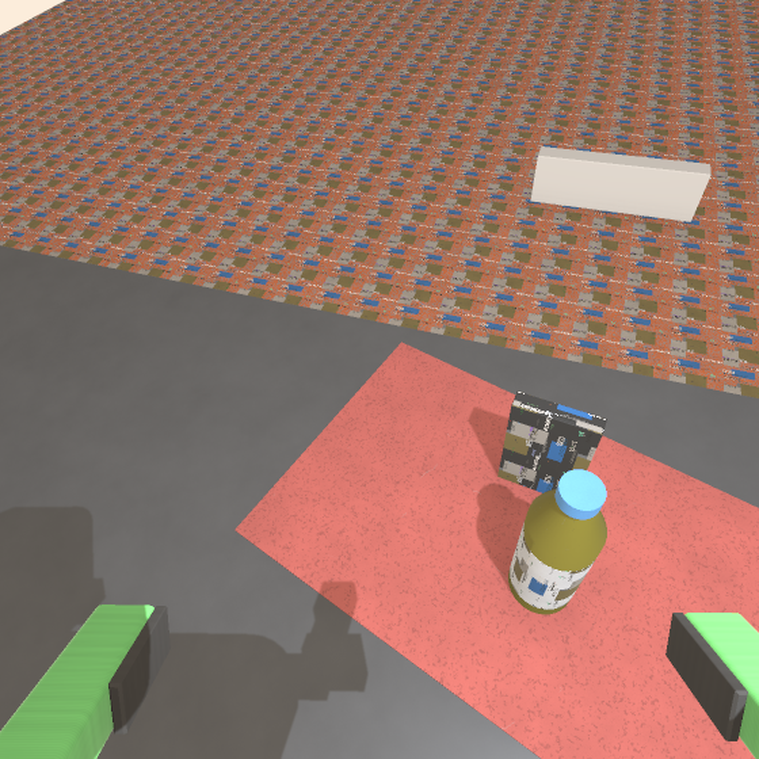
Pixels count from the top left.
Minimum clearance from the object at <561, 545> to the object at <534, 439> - 58mm
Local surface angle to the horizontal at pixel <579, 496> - 0°
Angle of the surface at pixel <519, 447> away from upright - 0°
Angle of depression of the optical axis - 51°
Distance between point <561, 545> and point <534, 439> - 127mm
